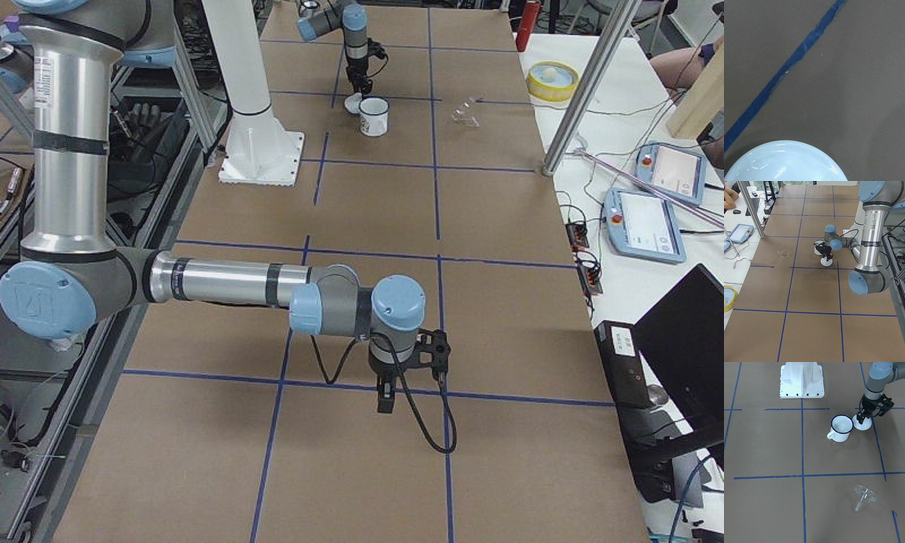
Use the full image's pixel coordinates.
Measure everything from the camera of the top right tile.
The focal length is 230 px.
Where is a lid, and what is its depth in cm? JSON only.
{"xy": [785, 175], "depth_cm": 18.6}
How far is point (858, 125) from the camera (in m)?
0.192
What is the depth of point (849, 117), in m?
0.193
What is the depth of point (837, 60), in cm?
19.7
